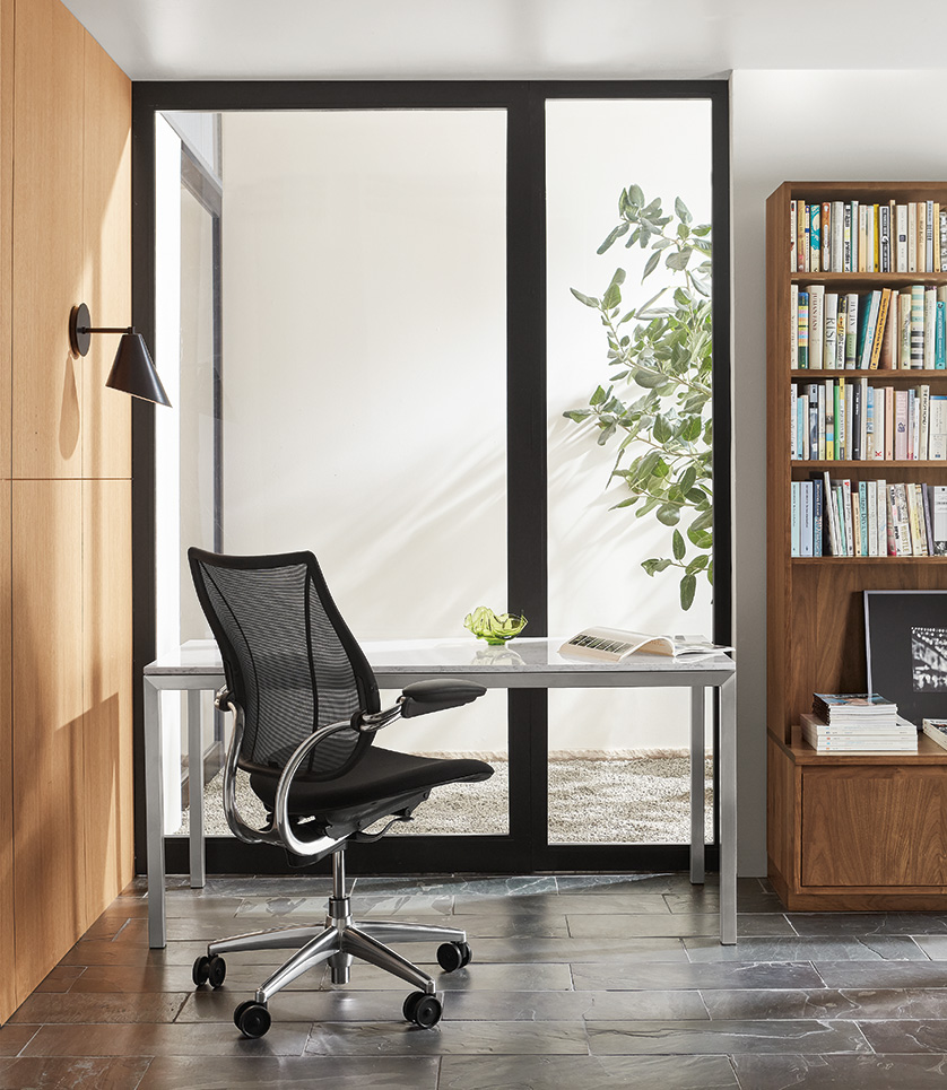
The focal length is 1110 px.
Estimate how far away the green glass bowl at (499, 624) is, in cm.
351.0
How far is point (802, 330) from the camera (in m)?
3.52
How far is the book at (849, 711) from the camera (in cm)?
343.6
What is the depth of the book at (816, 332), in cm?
352.0
